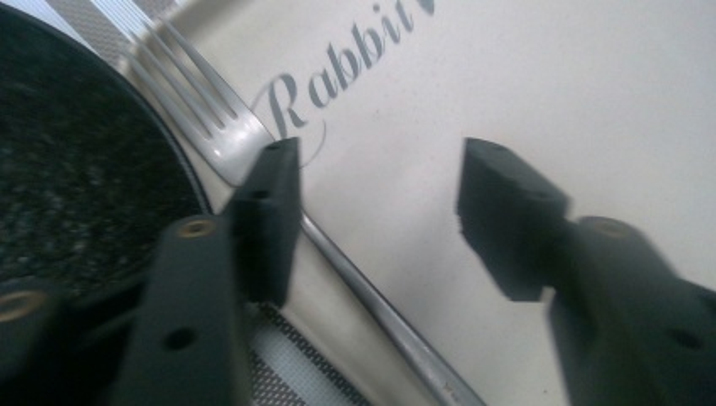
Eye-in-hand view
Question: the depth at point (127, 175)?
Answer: 0.112 meters

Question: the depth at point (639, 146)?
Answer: 0.154 meters

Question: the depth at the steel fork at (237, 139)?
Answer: 0.133 meters

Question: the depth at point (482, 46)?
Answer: 0.150 meters

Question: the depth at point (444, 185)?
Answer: 0.141 meters

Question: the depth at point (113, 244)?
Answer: 0.111 meters

